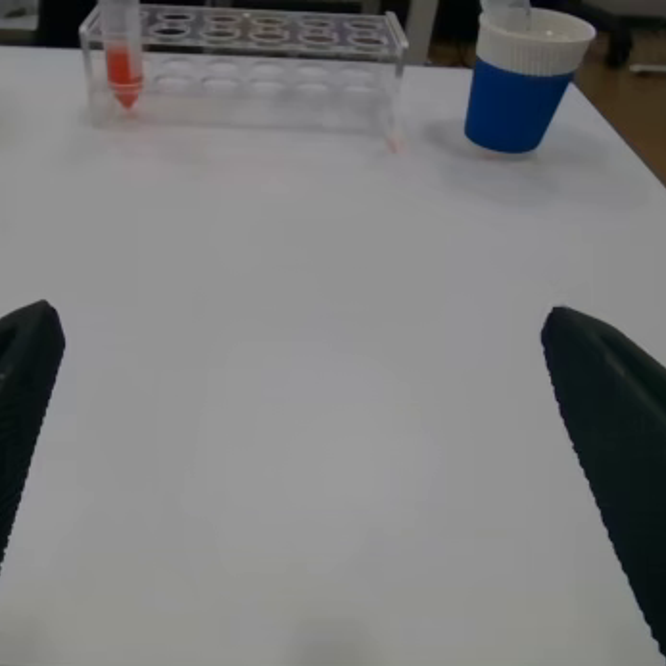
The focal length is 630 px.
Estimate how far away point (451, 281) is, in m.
0.367
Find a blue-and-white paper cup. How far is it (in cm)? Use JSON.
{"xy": [526, 64], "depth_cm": 42.4}
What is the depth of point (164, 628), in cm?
22.0
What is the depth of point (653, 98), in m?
2.449
